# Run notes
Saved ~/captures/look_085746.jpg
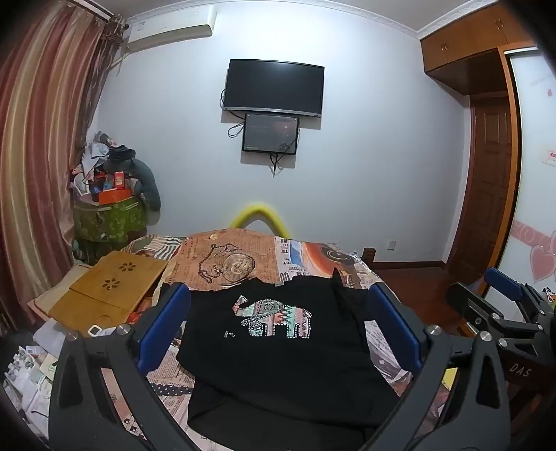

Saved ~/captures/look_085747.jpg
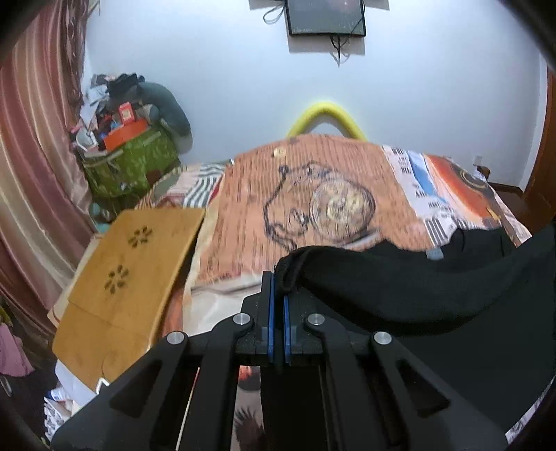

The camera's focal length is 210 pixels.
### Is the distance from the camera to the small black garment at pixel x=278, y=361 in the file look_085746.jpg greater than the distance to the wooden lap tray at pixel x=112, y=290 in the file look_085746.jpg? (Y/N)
N

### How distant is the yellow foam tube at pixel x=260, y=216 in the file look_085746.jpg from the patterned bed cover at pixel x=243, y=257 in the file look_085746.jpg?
2.9 feet

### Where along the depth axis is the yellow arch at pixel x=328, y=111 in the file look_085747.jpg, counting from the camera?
3.5 feet

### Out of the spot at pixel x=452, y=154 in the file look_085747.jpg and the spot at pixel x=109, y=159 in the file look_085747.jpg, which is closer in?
The spot at pixel x=109, y=159 in the file look_085747.jpg

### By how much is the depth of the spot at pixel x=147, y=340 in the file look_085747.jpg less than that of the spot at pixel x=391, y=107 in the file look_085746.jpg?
3.9 feet

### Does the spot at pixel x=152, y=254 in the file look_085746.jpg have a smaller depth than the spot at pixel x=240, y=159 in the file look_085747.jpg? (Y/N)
N

